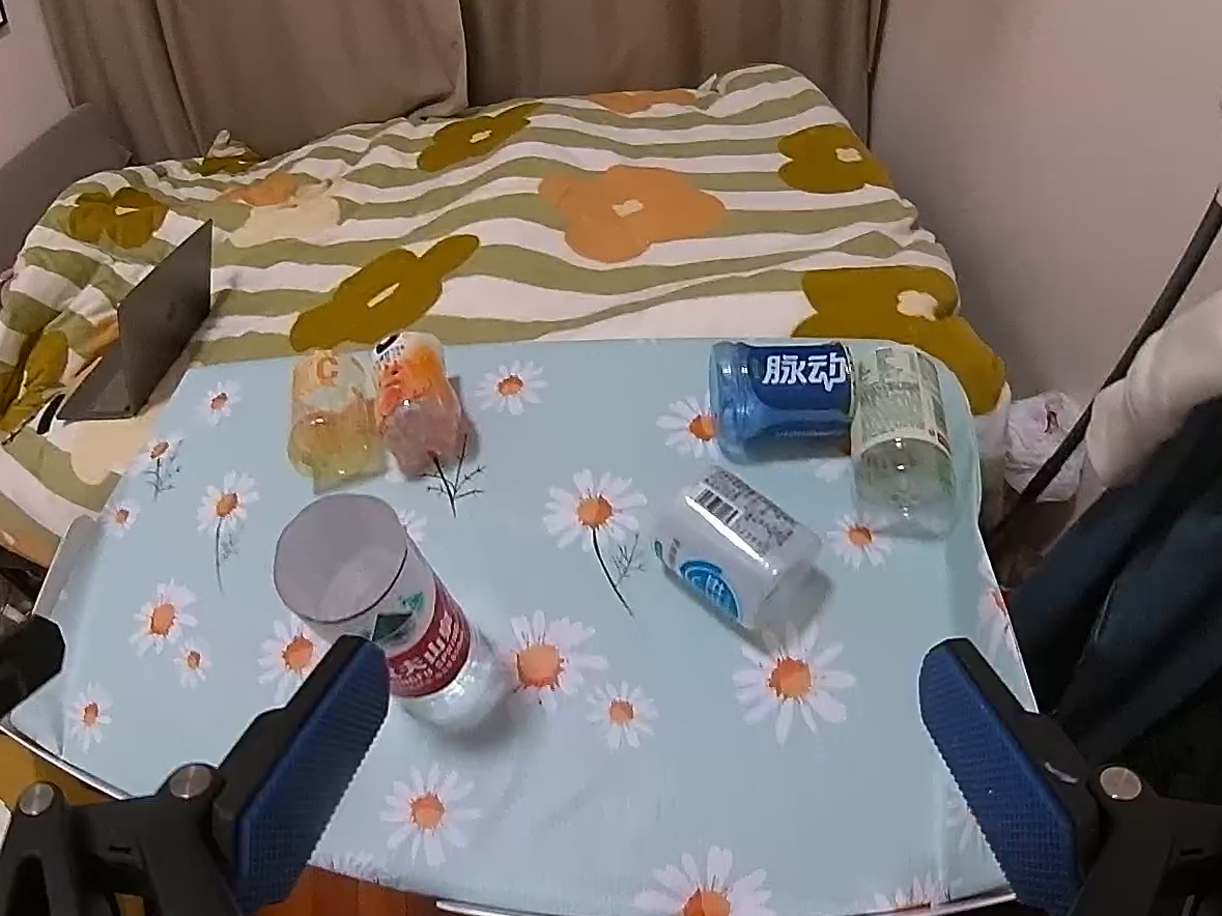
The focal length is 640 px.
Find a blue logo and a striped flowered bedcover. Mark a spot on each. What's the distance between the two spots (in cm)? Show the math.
Blue logo: pixel (701, 574), depth ≈ 31.6 cm
Striped flowered bedcover: pixel (725, 209), depth ≈ 92.7 cm
Gap across the image ≈ 45.8 cm
Depth gap = 92.7 - 31.6 = 61.1 cm
Straight-line distance = √(gap across the image² + depth gap²) = √(45.8² + 61.1²) = 76.4 cm
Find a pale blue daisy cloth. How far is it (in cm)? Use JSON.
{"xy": [660, 771], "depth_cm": 29.0}
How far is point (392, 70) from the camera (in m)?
1.235
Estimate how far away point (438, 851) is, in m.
0.262
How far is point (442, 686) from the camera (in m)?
0.285
